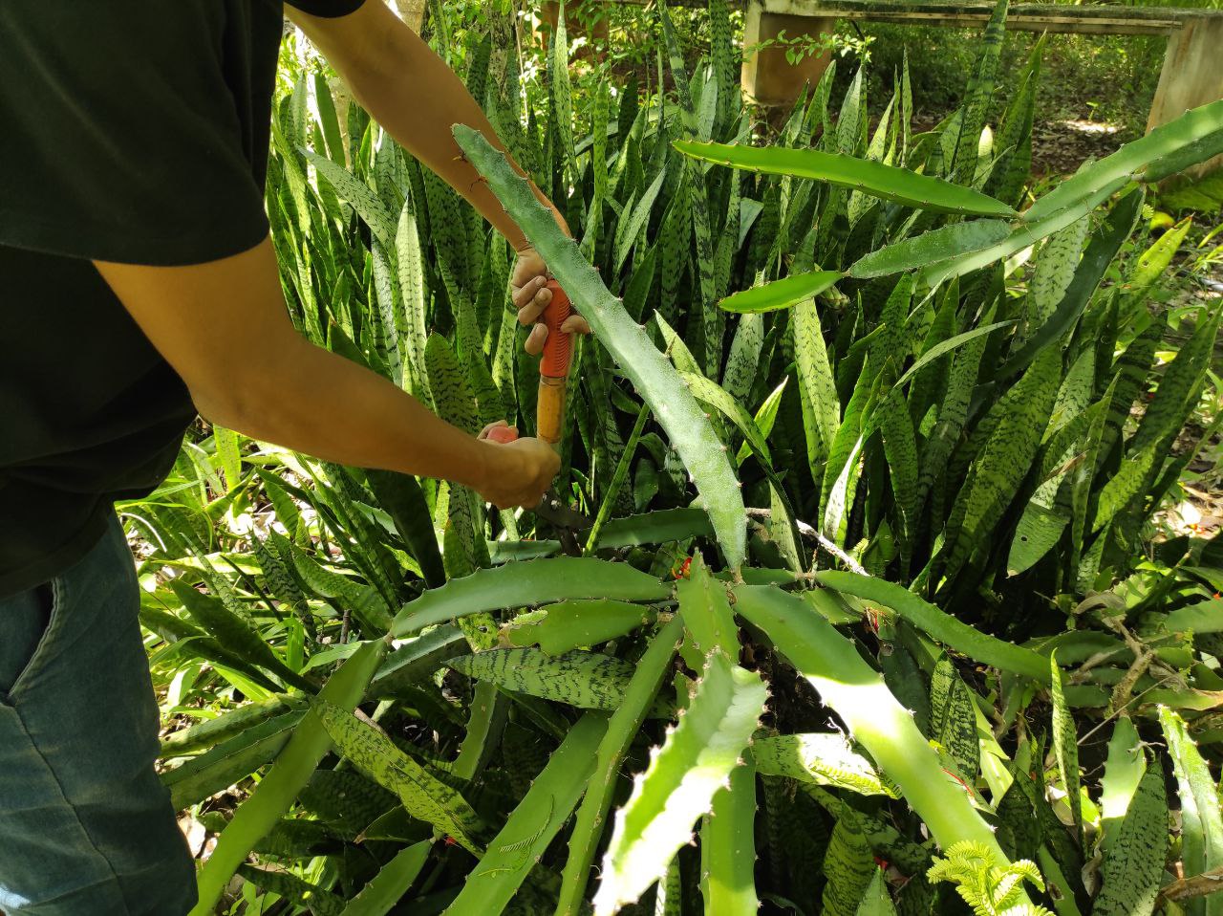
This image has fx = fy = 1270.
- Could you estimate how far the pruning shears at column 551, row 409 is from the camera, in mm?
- From the lens, the pruning shears at column 551, row 409 is about 1237 millimetres away.
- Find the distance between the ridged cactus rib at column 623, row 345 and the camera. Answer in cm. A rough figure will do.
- The camera sees the ridged cactus rib at column 623, row 345 at a depth of 102 centimetres.
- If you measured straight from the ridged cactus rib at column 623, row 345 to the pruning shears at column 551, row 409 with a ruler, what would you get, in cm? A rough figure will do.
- The ridged cactus rib at column 623, row 345 and the pruning shears at column 551, row 409 sit about 23 centimetres from each other.
